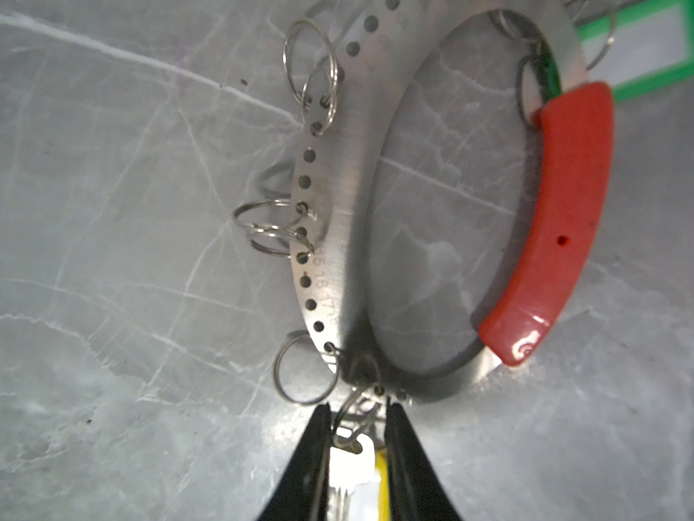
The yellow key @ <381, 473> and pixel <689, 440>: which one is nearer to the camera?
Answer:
the yellow key @ <381, 473>
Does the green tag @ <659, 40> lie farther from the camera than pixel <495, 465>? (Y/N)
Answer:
N
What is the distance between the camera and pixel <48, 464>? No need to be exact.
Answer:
142 millimeters
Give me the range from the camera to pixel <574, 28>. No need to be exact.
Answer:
80 millimeters
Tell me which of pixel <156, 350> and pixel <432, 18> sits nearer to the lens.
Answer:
pixel <432, 18>
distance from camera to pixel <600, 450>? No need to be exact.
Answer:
100 millimeters
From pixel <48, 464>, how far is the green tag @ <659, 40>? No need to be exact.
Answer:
277 millimeters
